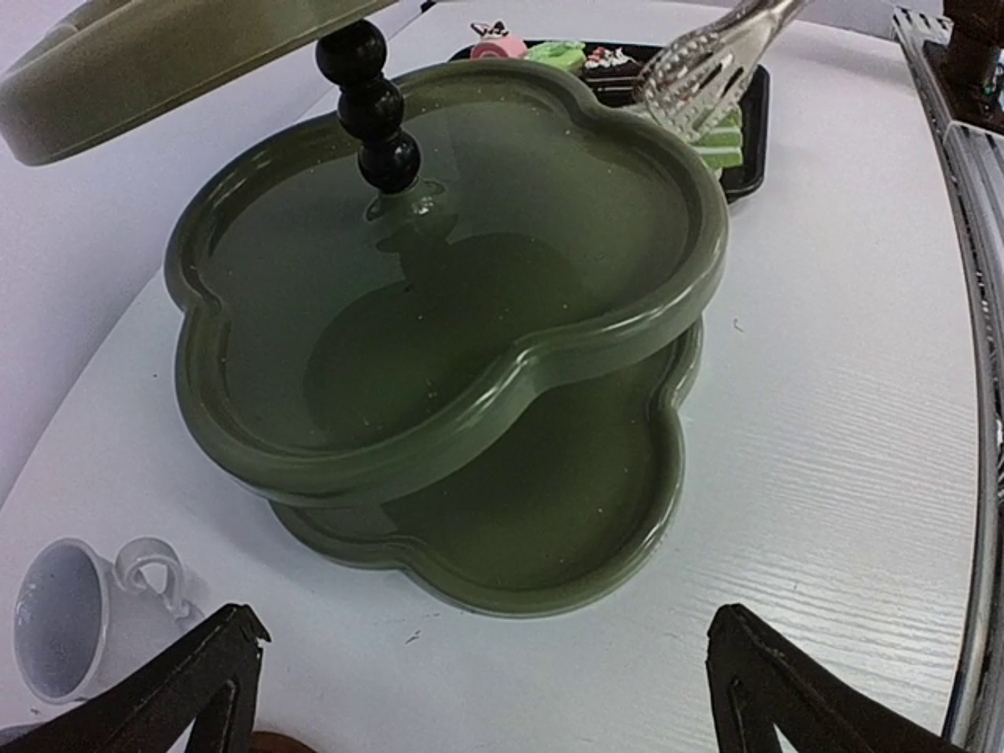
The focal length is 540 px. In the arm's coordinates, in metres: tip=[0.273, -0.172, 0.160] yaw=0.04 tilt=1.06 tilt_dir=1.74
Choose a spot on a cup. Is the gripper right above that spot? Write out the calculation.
Cup: pixel (63, 620)
Spot straight below the gripper: (564, 671)
Error right in the picture: about -0.262 m
Error up in the picture: about -0.006 m (measured in the arm's xy plane; from this camera angle, the point appears above the landing spot)
Picture right, in the arm's axes = (cos(yaw), sin(yaw)) = (cos(0.04), sin(0.04)) = (0.999, 0.040)
Picture up, in the arm's axes = (-sin(yaw), cos(yaw)) = (-0.040, 0.999)
Move = error right * picture right + error up * picture up = -0.262 * (0.999, 0.040) + (-0.006) * (-0.040, 0.999) = (-0.261, -0.016) m
Goal = tip + move = (0.273, -0.172) + (-0.261, -0.016) = (0.012, -0.188) m
Distance to move = sqrt((-0.261)^2 + (-0.016)^2) = 0.261 m
Lined up (within 0.02 m)? 0.261 >= 0.02, so no
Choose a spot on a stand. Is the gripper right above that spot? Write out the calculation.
Stand: pixel (518, 369)
Spot straight below the gripper: (564, 671)
Error right in the picture: about 0.005 m (measured in the arm's xy plane; from this camera angle, the point appears left of the landing spot)
Error up in the picture: about 0.074 m
Picture right, in the arm's axes = (cos(yaw), sin(yaw)) = (cos(0.04), sin(0.04)) = (0.999, 0.040)
Picture up, in the arm's axes = (-sin(yaw), cos(yaw)) = (-0.040, 0.999)
Move = error right * picture right + error up * picture up = 0.005 * (0.999, 0.040) + 0.074 * (-0.040, 0.999) = (0.002, 0.074) m
Goal = tip + move = (0.273, -0.172) + (0.002, 0.074) = (0.275, -0.098) m
Distance to move = sqrt(0.002^2 + 0.074^2) = 0.074 m
Lined up (within 0.02 m)? 0.074 >= 0.02, so no
